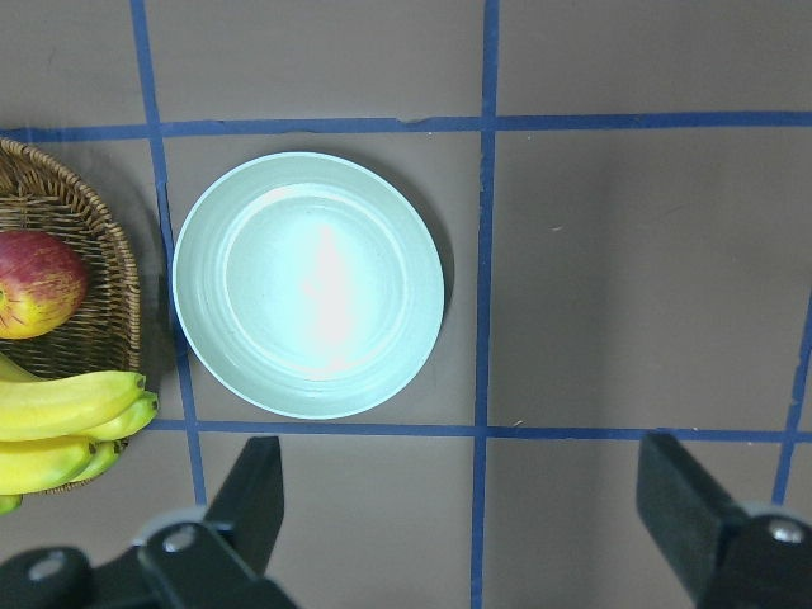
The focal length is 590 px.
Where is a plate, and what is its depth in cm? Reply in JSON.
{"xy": [308, 272], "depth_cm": 44.2}
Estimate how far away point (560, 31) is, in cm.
39.1
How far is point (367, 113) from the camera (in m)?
0.415
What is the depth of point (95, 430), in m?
0.413
